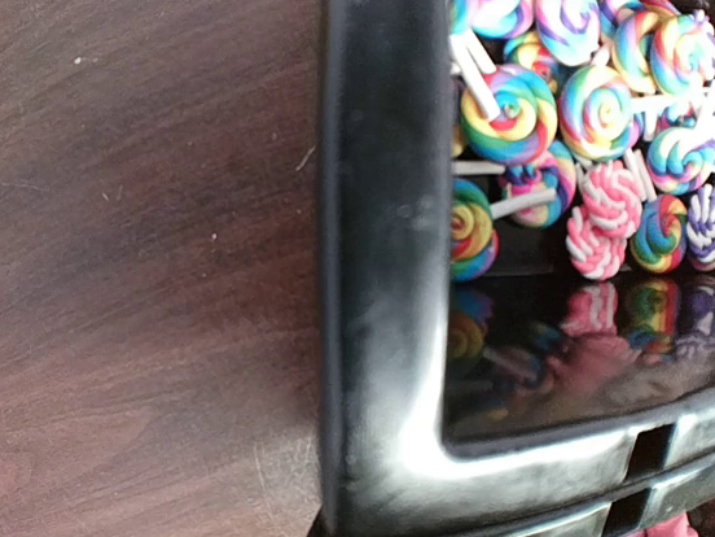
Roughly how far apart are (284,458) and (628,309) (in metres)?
0.136

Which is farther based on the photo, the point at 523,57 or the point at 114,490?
the point at 114,490

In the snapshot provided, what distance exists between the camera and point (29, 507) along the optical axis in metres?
0.149

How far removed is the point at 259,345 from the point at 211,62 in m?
0.104

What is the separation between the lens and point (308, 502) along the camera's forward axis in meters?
0.165

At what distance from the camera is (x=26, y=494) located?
14.8 cm

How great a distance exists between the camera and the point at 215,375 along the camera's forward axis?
154mm

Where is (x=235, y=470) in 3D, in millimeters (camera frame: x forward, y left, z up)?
(159, 50, -81)

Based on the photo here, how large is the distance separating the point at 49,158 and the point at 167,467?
0.430ft

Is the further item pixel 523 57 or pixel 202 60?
pixel 202 60

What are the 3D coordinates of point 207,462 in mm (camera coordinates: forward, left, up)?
(157, 61, -78)

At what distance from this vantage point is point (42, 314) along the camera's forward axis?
0.141 m

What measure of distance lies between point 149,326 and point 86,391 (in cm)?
4.2

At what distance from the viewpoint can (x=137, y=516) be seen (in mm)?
156

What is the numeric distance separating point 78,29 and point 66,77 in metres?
0.020

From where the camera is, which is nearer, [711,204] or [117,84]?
[711,204]

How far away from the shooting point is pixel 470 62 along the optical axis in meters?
0.088

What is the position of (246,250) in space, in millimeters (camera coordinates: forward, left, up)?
(150, 39, 6)

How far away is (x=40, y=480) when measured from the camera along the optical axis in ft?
0.486

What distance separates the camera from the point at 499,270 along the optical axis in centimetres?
12.3

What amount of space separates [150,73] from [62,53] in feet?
0.139
